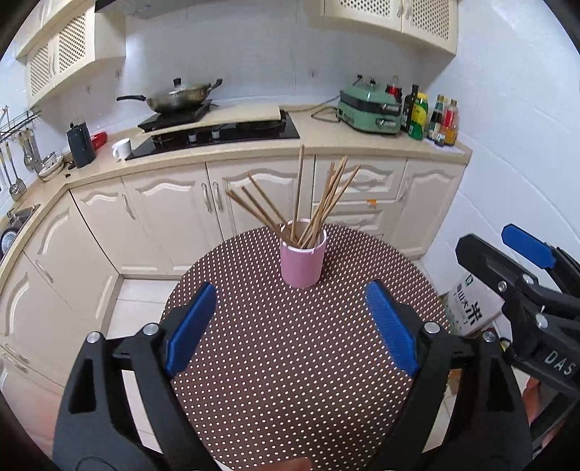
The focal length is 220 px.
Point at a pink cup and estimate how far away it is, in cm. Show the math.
Position in the image: (301, 265)
Edge pixels: (280, 259), (323, 259)
Span in the image = 323 - 280 = 43 px
Actual span ≈ 7.6 cm
Distance from the camera = focal length * actual span / span in the image = 220 * 7.6 / 43 = 38.9 cm
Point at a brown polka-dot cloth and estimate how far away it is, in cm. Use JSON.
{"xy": [290, 371], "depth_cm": 29.9}
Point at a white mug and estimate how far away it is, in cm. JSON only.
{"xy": [121, 149], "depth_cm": 73.0}
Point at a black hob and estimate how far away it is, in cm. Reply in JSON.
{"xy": [260, 129], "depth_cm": 88.8}
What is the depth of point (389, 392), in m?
0.26
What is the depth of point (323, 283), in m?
0.43
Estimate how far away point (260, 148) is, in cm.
74.3
